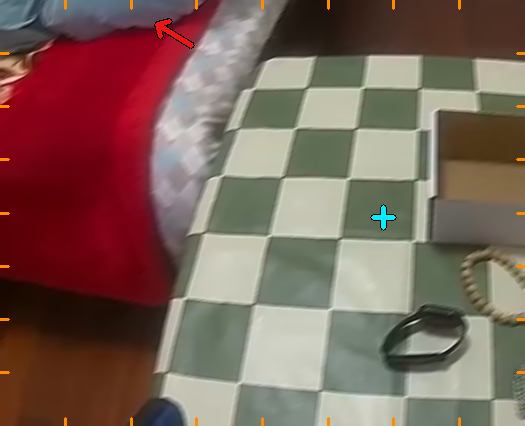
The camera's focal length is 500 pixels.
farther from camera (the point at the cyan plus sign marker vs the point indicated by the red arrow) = point indicated by the red arrow
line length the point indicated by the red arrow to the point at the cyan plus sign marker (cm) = 50
